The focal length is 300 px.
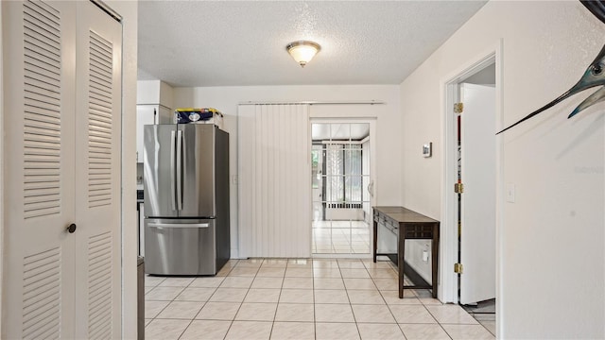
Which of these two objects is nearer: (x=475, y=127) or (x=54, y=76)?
(x=54, y=76)

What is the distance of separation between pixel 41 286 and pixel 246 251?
10.3 ft

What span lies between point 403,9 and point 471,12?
524 mm

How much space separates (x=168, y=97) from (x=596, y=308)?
4.57 meters

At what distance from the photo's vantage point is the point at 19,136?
1090mm

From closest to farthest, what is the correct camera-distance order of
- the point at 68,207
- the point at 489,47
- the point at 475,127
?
the point at 68,207, the point at 489,47, the point at 475,127

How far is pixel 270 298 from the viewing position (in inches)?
115

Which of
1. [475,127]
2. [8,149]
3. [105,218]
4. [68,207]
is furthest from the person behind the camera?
[475,127]

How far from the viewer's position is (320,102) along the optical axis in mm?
4207

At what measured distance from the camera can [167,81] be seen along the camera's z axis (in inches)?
158

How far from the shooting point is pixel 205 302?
2863mm

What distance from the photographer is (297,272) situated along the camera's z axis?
3703 millimetres

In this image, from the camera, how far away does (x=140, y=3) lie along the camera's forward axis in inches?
84.2

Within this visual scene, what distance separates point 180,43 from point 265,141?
171cm

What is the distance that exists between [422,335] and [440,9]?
2.46m

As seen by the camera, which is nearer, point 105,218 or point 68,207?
point 68,207

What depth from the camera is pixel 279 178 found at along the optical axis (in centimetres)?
419

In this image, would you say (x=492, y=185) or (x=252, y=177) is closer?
(x=492, y=185)

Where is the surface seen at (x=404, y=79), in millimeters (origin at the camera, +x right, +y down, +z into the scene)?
(1346, -1196, 3951)

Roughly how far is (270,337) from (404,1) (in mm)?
2642

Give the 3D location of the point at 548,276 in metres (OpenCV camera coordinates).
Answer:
(1.31, 0.56, 1.58)

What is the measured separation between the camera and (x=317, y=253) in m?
4.32

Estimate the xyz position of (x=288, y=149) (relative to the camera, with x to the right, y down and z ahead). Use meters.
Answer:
(-0.19, -0.28, 4.18)
